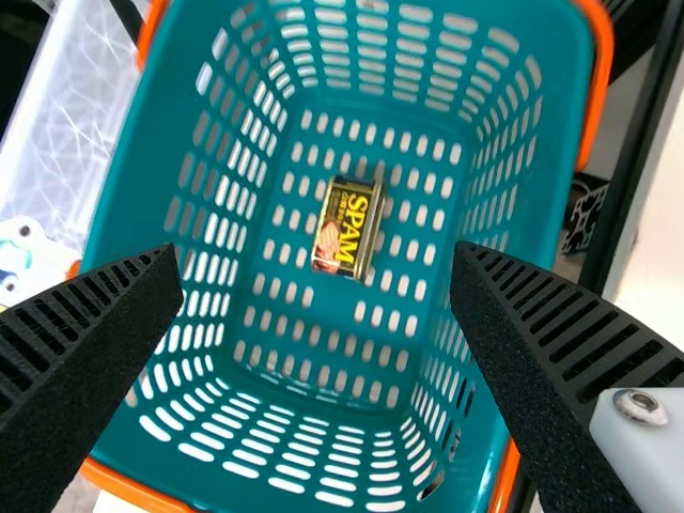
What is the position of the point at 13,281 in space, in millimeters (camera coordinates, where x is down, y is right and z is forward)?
(37, -381, 478)

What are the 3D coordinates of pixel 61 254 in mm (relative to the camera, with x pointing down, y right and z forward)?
(6, -334, 491)

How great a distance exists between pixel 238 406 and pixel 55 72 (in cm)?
45.0

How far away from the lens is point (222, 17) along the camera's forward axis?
307 mm

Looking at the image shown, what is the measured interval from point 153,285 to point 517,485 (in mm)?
207

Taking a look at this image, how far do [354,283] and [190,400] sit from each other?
0.188 m

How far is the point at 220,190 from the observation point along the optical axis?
0.367 metres

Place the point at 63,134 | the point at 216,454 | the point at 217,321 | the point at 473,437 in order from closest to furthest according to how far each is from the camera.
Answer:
the point at 473,437
the point at 216,454
the point at 217,321
the point at 63,134

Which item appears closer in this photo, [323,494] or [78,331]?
[78,331]

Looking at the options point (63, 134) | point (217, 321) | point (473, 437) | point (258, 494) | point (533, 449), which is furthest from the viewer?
point (63, 134)

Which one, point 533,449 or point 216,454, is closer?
point 533,449

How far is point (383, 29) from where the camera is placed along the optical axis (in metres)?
0.345

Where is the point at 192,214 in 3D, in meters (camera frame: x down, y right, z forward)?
(-0.029, -0.121, 0.337)

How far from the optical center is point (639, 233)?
19.7cm

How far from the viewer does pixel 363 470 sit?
32.4 cm

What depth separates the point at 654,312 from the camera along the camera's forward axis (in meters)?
0.194

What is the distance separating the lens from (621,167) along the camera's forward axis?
0.711 ft

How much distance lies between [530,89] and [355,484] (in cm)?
31.3

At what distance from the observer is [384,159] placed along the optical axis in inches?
17.64

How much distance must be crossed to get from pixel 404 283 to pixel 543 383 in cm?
35.8

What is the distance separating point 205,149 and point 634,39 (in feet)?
1.004

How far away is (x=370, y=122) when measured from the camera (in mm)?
455

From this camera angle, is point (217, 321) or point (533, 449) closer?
point (533, 449)
